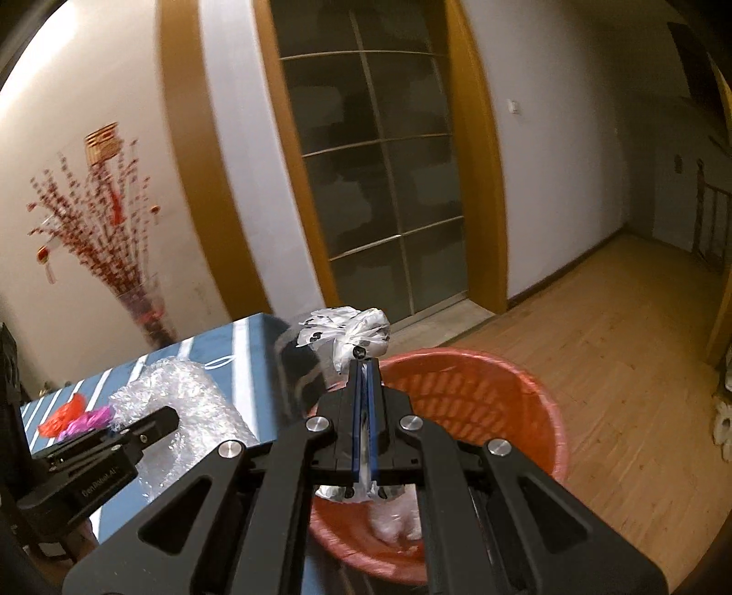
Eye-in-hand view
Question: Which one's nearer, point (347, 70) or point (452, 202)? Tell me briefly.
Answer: Point (347, 70) is in front.

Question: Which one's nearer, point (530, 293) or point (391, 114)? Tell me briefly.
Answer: Point (391, 114) is in front.

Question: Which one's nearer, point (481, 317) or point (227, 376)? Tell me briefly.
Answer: Point (227, 376) is in front.

